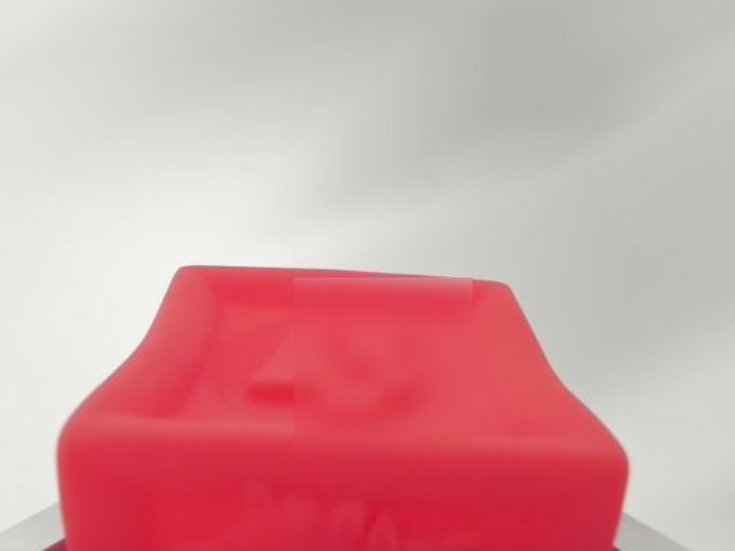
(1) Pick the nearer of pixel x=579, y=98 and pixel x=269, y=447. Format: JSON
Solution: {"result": "pixel x=269, y=447"}
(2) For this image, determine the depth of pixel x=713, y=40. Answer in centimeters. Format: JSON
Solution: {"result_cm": 24}
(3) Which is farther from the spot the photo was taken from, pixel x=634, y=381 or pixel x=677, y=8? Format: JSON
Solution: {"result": "pixel x=634, y=381"}
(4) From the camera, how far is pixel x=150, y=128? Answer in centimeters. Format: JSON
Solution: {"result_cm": 25}
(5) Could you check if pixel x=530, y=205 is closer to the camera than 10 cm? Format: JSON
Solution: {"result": false}
